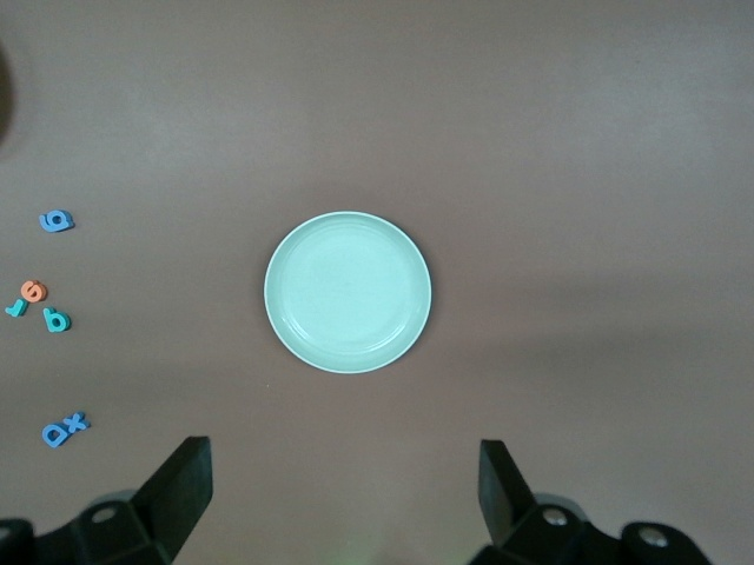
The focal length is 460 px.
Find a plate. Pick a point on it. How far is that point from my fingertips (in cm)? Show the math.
Where the fingertips would meet: pixel (349, 450), depth ≈ 16.4 cm
Plate: pixel (346, 281), depth ≈ 56.1 cm
Forward = object depth − fingertip depth = 56.1 − 16.4 = 39.7 cm
Right of the fingertips ≈ -3.0 cm
Down from the fingertips ≈ -6.3 cm
Straight-line distance = √(forward² + right² + down²) = √(39.7² + (-3.0)² + (-6.3)²) = 40.3 cm
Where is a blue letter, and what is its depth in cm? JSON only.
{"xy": [59, 323], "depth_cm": 58.0}
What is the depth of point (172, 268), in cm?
56.5
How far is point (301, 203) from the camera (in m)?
0.55
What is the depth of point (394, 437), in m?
0.61
